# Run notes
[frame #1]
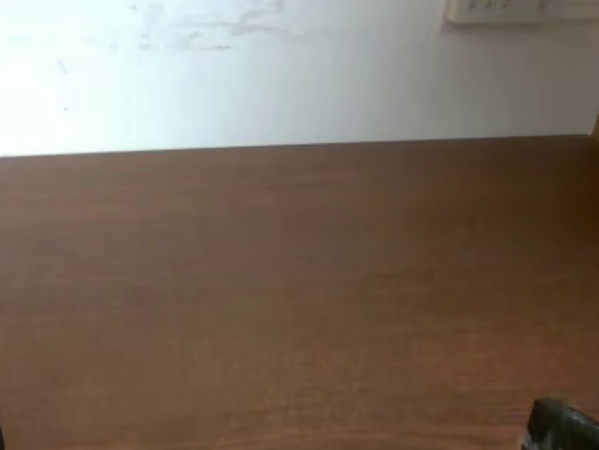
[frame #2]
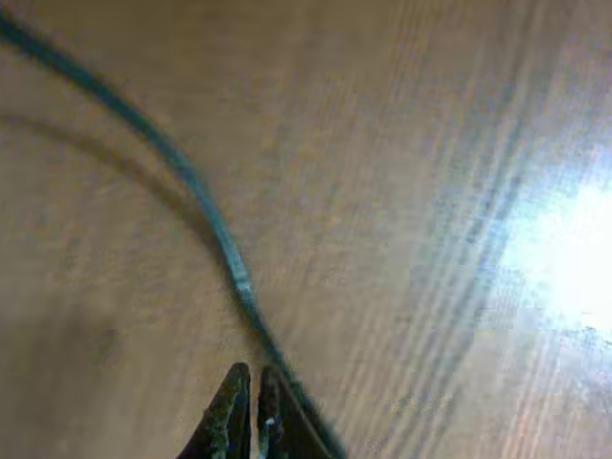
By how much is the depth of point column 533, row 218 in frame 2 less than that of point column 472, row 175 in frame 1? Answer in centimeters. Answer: 44.4 cm.
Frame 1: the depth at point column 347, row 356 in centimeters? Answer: Around 35.6 cm.
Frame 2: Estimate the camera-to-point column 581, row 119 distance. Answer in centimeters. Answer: Around 17.6 cm.
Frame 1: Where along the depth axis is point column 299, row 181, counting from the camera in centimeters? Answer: Around 57.1 cm.
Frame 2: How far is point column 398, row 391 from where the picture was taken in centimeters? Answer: Around 16.7 cm.
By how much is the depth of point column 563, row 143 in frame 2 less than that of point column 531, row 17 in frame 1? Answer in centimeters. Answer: 47.0 cm.
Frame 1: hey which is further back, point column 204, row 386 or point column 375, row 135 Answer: Point column 375, row 135.
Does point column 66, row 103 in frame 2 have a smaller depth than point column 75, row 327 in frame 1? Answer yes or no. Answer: Yes.
